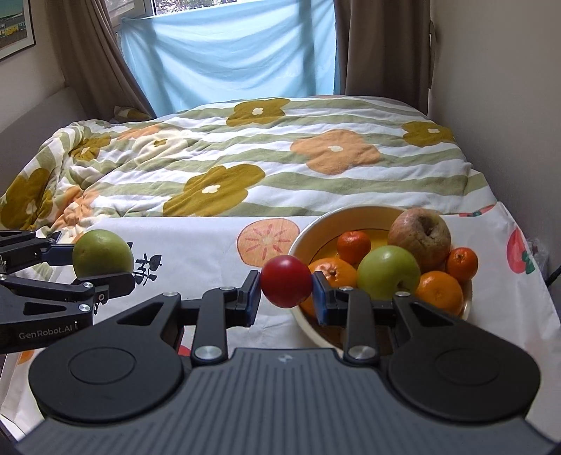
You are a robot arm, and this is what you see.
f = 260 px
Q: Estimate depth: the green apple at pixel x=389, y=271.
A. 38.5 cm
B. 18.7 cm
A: B
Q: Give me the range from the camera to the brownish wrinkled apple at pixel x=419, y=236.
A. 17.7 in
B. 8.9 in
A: B
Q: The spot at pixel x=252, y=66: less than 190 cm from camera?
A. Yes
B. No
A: A
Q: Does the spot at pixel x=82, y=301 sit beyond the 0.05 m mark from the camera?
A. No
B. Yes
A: B
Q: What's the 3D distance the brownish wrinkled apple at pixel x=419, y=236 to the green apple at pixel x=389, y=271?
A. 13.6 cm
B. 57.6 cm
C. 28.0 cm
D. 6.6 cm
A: D
